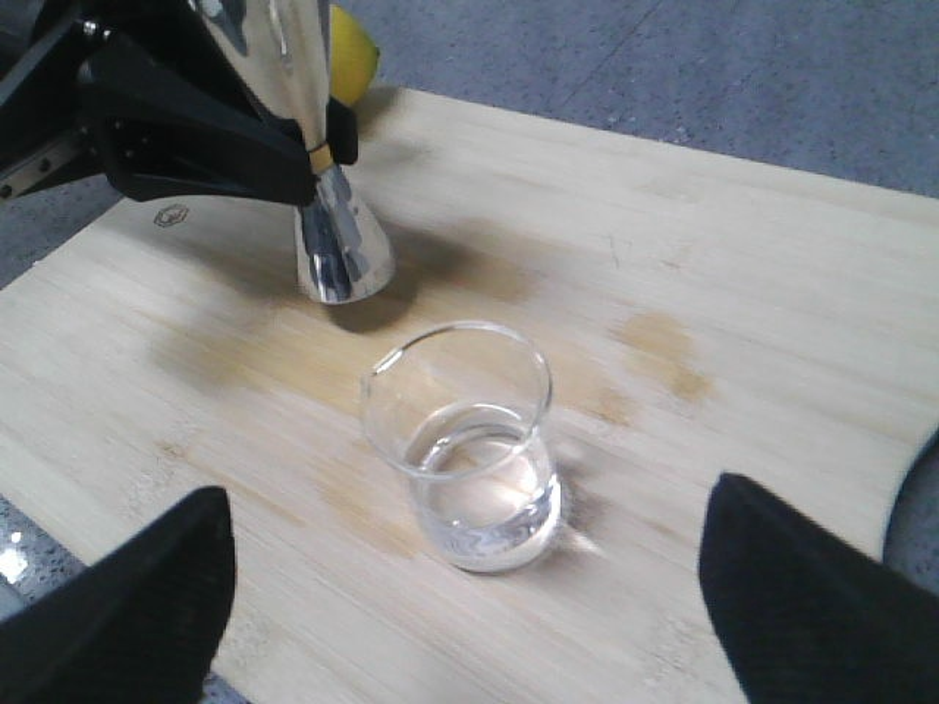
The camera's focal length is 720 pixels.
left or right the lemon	left
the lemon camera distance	36.8cm
